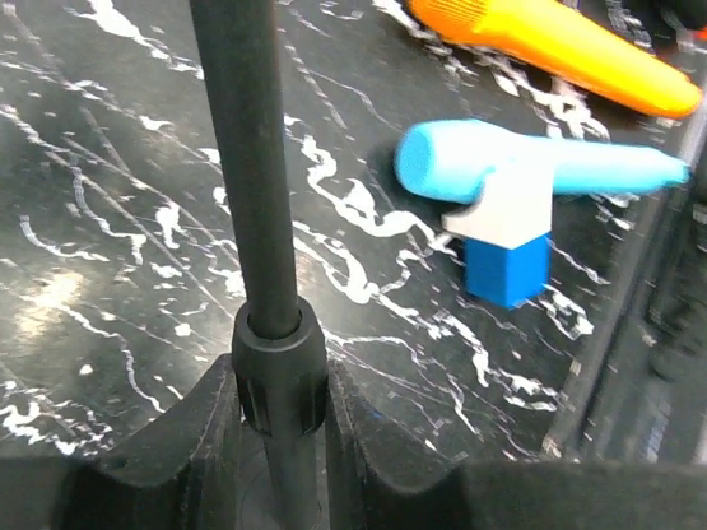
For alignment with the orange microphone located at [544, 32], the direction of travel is right.
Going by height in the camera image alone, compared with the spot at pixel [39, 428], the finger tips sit higher.
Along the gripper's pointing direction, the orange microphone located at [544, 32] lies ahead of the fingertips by 23 cm.
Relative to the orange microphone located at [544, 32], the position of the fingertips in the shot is lower.
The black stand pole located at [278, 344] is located 4 cm from the end effector's fingertips.
